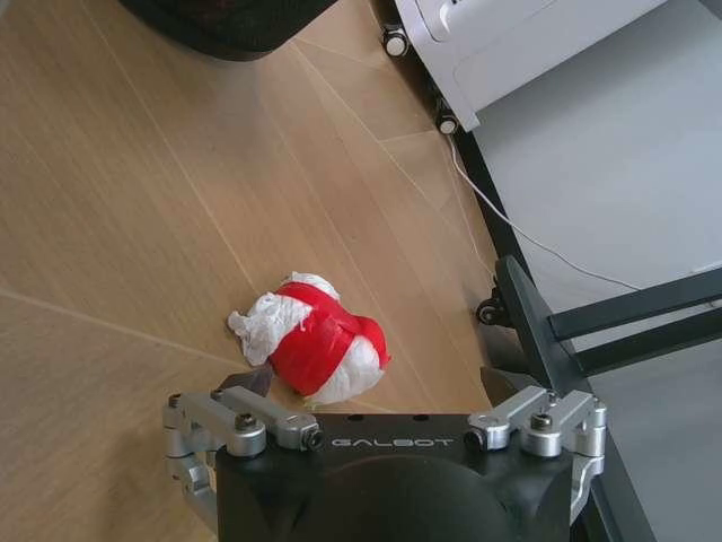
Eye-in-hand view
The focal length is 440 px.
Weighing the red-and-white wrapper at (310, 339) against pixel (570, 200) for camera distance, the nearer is the red-and-white wrapper at (310, 339).
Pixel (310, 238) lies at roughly 0.354 m from the camera.
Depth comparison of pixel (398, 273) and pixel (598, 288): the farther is pixel (598, 288).
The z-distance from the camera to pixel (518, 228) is 1.115 m.
